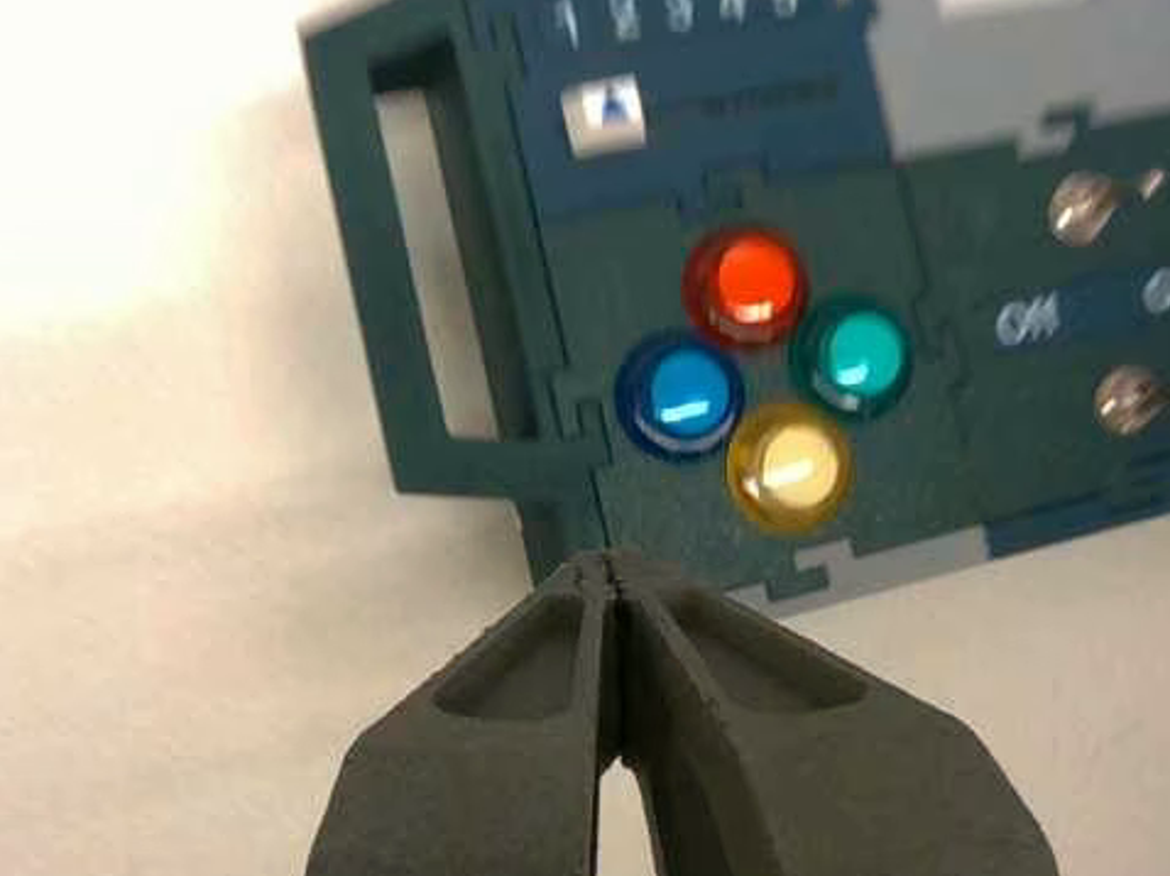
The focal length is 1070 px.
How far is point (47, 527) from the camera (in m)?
0.32
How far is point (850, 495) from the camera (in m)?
0.28
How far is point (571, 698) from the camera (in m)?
0.09
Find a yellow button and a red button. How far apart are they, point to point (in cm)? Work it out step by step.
Yellow button: pixel (786, 466), depth: about 26.5 cm
Red button: pixel (747, 280), depth: about 26.6 cm
Offset across the image: about 4.8 cm
Depth offset = 26.6 - 26.5 = 0.1 cm
Straight-line distance = sqrt(offset across the image^2 + depth offset^2) = sqrt(4.8^2 + 0.1^2) = 4.8 cm
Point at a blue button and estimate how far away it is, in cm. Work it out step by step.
Position in the image: (681, 395)
Edge pixels: (649, 453), (705, 342)
Size in the image = sqrt((705 - 649)^2 + (453 - 342)^2) = 124 px
True size: about 3.1 cm
Depth = focal length * true size / size in the image = 1070 * 3.1 / 124 = 26.8 cm
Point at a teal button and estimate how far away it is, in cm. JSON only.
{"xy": [853, 356], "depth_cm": 26.9}
